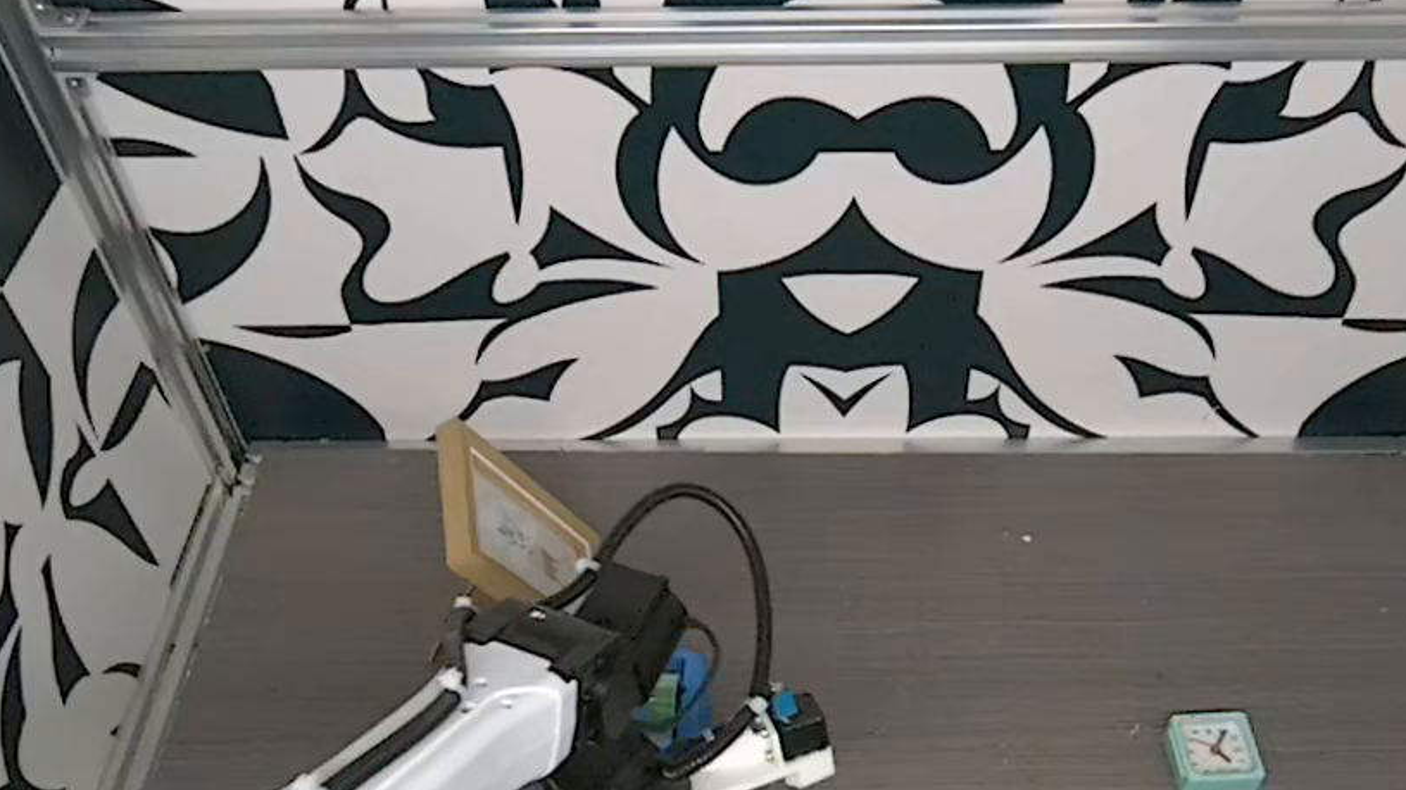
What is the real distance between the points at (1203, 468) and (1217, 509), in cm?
4.2
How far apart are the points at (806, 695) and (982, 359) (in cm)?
52.6
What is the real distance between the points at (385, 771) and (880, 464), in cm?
76.0
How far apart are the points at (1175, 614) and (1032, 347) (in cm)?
27.7
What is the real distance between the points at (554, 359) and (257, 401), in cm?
29.0
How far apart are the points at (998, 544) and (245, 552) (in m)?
0.68
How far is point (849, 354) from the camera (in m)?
1.18
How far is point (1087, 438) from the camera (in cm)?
126.8
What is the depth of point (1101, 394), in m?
1.23
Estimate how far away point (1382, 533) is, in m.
1.20
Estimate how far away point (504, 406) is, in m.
1.23
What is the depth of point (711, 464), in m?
1.25
